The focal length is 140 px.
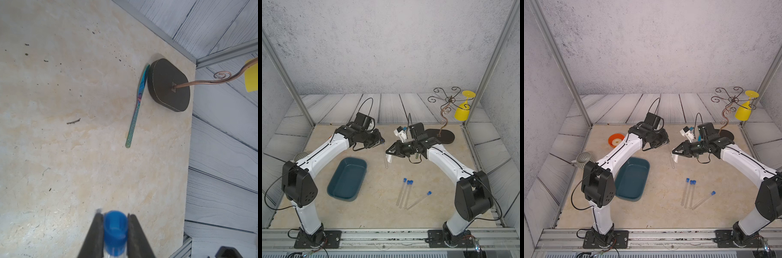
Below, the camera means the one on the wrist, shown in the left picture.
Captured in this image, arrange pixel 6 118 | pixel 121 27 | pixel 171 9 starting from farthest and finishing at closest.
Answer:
pixel 171 9
pixel 121 27
pixel 6 118

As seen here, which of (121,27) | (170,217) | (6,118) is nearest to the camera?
(6,118)

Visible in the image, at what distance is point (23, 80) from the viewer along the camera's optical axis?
20.8cm

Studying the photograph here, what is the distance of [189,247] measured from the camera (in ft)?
2.148

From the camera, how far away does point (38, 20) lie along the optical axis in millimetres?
224

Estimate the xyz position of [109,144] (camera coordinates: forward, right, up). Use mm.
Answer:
(333, -46, -36)

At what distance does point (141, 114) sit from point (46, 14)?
28.1cm

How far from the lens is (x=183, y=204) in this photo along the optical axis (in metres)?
0.610

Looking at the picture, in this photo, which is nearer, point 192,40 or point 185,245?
point 192,40

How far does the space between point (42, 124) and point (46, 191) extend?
0.111 metres

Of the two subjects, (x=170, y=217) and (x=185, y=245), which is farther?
(x=185, y=245)

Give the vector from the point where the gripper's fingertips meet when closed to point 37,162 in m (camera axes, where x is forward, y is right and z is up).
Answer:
(0.131, -0.143, 0.002)

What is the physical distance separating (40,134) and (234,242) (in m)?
0.752

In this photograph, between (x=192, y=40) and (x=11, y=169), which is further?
(x=192, y=40)

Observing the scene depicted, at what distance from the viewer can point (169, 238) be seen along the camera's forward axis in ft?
1.776

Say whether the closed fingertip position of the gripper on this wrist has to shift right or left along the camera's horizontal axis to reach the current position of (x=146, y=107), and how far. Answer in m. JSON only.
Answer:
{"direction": "right", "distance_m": 0.059}

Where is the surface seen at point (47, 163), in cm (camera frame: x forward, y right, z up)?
(23.5, -14.3, -5.7)

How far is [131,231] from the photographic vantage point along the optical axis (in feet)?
0.242

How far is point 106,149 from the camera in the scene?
1.073 feet

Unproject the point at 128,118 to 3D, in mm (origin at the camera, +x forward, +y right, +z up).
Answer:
(373, -3, 23)

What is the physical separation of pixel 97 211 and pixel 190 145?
52.1 centimetres

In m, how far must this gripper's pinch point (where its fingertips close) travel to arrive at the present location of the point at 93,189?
0.233

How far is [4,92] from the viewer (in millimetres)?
192

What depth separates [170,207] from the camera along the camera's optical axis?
536 millimetres

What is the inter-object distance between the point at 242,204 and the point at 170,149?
333 millimetres

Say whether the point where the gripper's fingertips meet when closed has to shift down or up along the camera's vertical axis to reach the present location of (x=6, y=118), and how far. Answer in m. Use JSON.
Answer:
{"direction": "up", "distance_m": 0.070}

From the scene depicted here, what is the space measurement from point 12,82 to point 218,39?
2.058 feet
